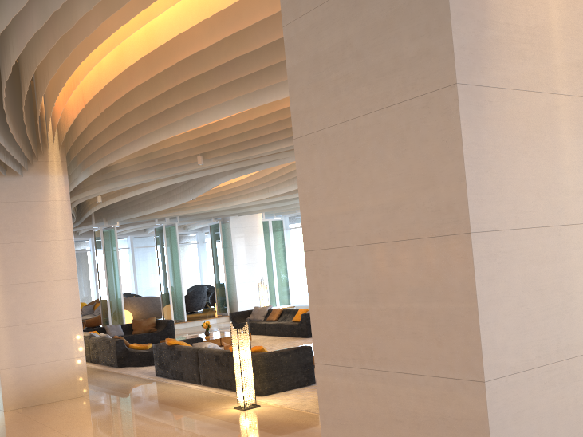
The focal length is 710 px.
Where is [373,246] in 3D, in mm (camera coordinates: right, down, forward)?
(400, 138, 3425)

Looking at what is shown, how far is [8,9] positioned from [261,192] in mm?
13231

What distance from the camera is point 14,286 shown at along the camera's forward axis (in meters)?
11.1

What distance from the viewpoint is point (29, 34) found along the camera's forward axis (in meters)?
5.57

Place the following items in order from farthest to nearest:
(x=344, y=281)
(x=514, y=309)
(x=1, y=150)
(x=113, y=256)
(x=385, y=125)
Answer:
(x=113, y=256), (x=1, y=150), (x=344, y=281), (x=385, y=125), (x=514, y=309)

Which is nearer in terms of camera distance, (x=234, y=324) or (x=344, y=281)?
(x=344, y=281)

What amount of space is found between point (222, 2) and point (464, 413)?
4.14m

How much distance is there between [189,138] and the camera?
11161 millimetres

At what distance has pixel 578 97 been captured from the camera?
340cm

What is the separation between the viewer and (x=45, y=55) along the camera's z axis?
628 centimetres

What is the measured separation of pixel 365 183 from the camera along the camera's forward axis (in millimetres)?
3456

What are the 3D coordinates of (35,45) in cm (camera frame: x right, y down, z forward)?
(-224, -152, 656)

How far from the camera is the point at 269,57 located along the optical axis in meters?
6.74

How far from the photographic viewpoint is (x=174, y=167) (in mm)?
12329

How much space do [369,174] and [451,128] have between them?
0.57m

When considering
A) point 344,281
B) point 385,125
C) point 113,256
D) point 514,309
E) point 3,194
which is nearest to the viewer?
point 514,309

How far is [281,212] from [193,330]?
18.9 ft

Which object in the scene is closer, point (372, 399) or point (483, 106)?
point (483, 106)

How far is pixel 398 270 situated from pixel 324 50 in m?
1.22

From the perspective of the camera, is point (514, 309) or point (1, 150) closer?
point (514, 309)

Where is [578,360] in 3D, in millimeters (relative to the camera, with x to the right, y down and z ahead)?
(1356, 671, 3213)

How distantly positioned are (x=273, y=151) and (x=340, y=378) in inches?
297

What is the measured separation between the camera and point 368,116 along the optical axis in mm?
3420
